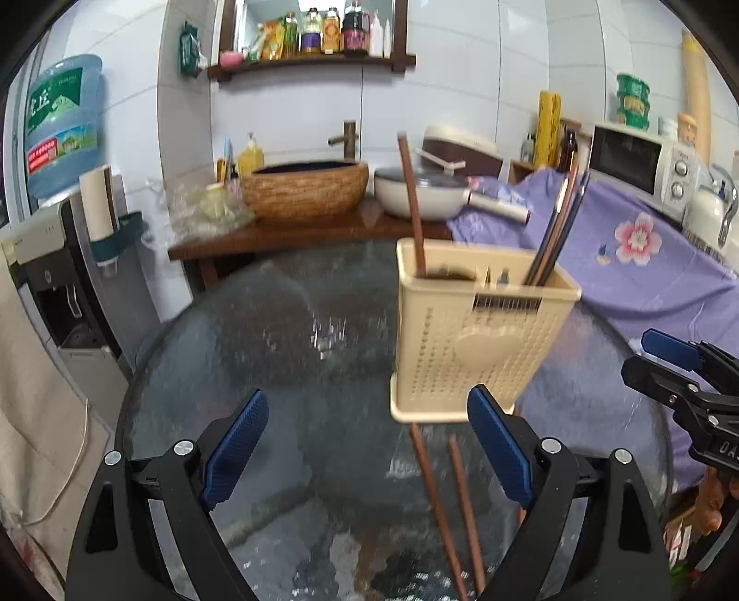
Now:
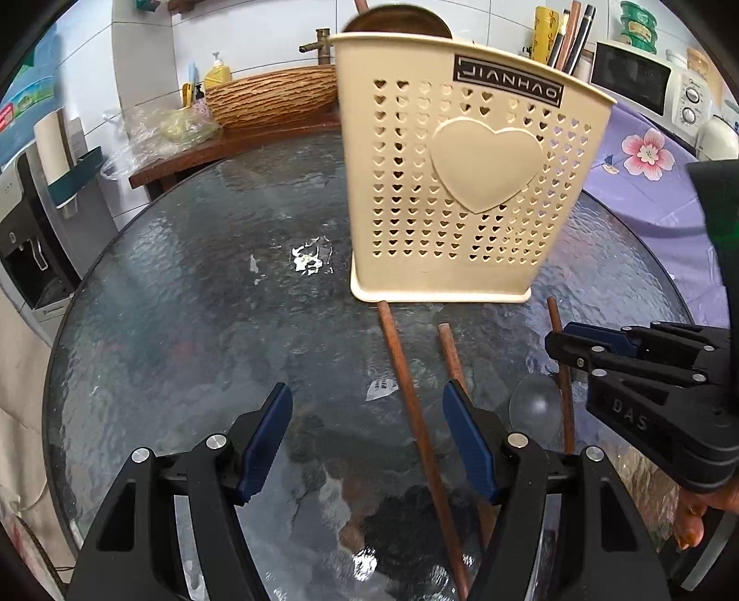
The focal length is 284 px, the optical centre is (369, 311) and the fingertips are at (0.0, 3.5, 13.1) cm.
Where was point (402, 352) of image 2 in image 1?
[424, 453]
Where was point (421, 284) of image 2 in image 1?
[439, 409]
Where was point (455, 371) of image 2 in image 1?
[459, 473]
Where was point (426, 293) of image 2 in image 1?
[442, 414]
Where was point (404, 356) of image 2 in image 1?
[426, 455]
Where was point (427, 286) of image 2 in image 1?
[443, 410]
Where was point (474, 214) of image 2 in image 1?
[476, 371]
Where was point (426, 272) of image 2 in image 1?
[443, 402]
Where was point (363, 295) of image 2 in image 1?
[399, 415]
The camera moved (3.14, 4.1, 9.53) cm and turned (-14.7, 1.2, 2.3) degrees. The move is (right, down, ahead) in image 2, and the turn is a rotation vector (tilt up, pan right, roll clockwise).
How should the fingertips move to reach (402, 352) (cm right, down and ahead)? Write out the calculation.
In image 1: (424, 453)
Lens distortion: too large to triangulate
Depth ≈ 16.6 cm
Right of the camera = (x − centre x) × depth ÷ focal length = (402 − 369) × 16.6 ÷ 284 = 1.9 cm
Down from the camera = (y − centre y) × depth ÷ focal length = (352 − 311) × 16.6 ÷ 284 = 2.4 cm
From the fingertips = (right, down, depth) − fingertips = (1.9, 2.4, 16.6) − (0.0, 3.5, 13.1) = (1.9, -1.1, 3.5) cm
Would the fingertips close on that exact spot? no
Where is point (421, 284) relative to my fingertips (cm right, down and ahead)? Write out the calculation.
In image 1: (439, 409)
Lens distortion: too large to triangulate
Depth ≈ 18.1 cm
Right of the camera = (x − centre x) × depth ÷ focal length = (421 − 369) × 18.1 ÷ 284 = 3.3 cm
Down from the camera = (y − centre y) × depth ÷ focal length = (284 − 311) × 18.1 ÷ 284 = -1.7 cm
From the fingertips = (right, down, depth) − fingertips = (3.3, -1.7, 18.1) − (0.0, 3.5, 13.1) = (3.3, -5.2, 5.0) cm
Would the fingertips close on that exact spot? no
